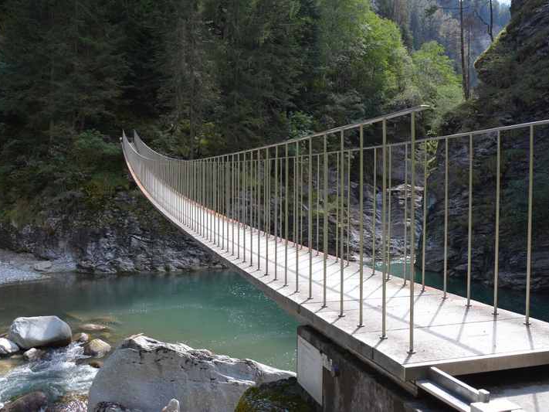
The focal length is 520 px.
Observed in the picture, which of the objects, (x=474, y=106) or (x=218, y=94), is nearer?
(x=474, y=106)

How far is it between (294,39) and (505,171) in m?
13.5

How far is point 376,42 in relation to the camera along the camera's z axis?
27371mm

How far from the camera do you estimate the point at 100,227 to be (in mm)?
16693

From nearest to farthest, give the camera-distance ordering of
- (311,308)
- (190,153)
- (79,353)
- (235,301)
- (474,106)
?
(311,308) < (79,353) < (235,301) < (474,106) < (190,153)

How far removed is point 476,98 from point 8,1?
19104mm

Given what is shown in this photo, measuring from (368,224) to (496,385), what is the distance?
1803 centimetres

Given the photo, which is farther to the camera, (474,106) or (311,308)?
(474,106)

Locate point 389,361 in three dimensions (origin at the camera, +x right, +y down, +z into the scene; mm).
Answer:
(461, 621, 2067)

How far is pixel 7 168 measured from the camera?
58.9 ft

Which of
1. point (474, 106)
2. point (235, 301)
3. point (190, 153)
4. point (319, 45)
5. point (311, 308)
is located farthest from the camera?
point (319, 45)

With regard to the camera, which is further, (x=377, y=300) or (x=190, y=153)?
(x=190, y=153)

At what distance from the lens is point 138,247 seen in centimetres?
1663

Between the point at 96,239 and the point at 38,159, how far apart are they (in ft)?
14.0

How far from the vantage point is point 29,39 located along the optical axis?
19.2 m

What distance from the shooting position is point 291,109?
78.5 feet

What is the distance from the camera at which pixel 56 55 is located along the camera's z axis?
59.4 feet

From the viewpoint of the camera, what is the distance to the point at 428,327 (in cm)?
261

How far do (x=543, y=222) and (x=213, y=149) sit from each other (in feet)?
40.1

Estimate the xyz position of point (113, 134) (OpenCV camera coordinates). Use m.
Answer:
(-6.32, -2.81, 20.27)

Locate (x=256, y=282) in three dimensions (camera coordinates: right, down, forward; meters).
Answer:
(-0.13, 0.56, 3.77)

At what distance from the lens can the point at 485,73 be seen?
15.1 metres

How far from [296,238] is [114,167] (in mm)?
16074
